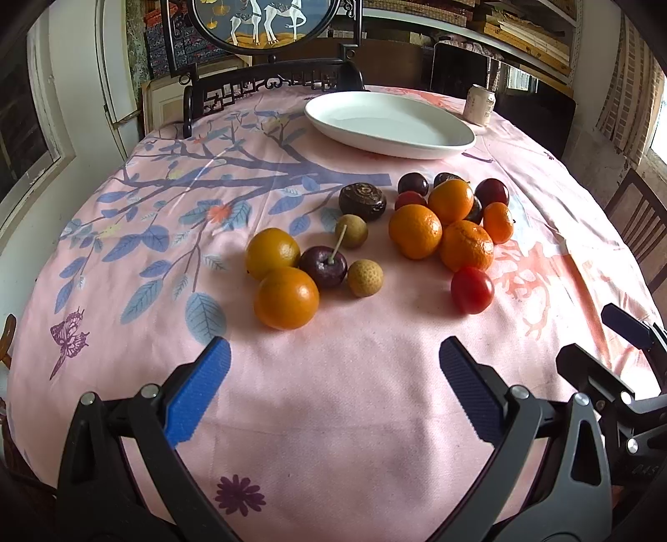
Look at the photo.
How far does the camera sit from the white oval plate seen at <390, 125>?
0.356 meters

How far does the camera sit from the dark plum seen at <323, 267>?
0.157 meters

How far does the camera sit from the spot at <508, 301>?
0.166 meters

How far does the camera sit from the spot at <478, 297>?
0.145 meters

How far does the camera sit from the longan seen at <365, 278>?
0.154 meters

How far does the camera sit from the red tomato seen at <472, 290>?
0.146 meters

